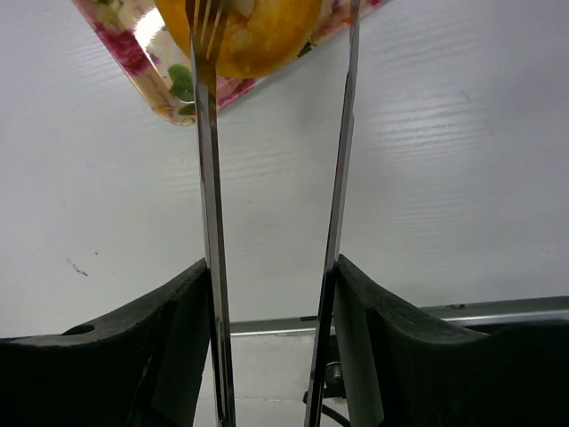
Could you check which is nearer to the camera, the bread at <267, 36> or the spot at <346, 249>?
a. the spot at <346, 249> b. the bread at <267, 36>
b
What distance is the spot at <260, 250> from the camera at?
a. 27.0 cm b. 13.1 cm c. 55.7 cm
a
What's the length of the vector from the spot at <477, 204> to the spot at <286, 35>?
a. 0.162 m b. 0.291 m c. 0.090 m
a
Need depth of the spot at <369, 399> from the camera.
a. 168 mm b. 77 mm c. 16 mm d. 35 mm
b
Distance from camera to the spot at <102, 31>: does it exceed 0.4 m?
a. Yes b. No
b
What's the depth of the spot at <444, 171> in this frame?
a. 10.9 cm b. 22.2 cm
b
